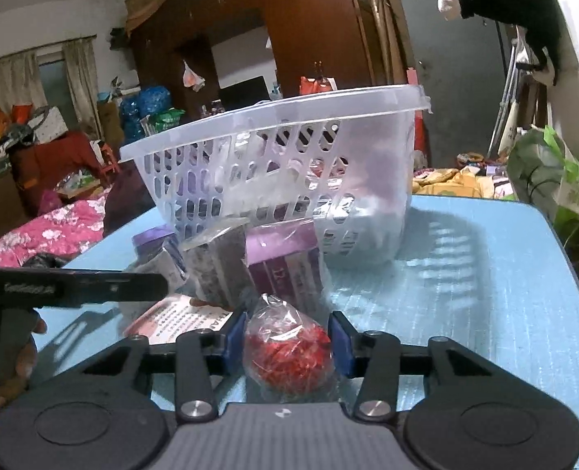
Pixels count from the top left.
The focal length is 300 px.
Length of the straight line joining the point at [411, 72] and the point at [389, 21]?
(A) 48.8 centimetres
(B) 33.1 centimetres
(A)
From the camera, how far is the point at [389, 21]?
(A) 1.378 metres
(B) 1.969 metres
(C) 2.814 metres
(B)
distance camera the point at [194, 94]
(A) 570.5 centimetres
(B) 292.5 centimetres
(B)
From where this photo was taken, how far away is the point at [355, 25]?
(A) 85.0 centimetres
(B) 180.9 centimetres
(B)
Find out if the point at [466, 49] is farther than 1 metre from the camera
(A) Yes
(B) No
(A)
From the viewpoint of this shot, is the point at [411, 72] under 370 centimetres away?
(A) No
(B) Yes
(B)
